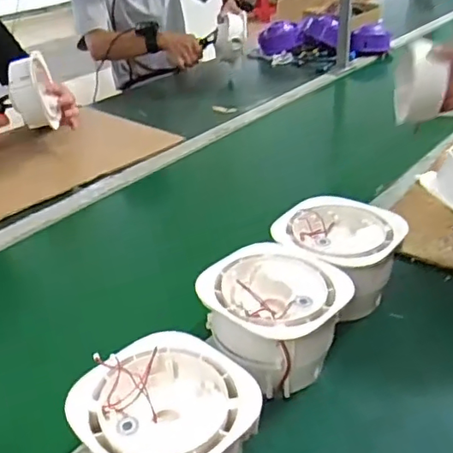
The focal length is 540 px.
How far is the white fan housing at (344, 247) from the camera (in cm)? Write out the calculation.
Edges: (295, 205), (377, 306)
Physical size ≈ 16.2 cm
Size in pixels = √((377 − 295)² + (306 − 205)²) = 130 px
Depth = focal length × physical size ÷ size in pixels = 540 × 16.2 ÷ 130 = 67.3 cm
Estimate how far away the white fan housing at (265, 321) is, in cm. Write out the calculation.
Edges: (203, 271), (315, 380)
Physical size ≈ 17.2 cm
Size in pixels = √((315 − 203)² + (380 − 271)²) = 156 px
Depth = focal length × physical size ÷ size in pixels = 540 × 17.2 ÷ 156 = 59.5 cm
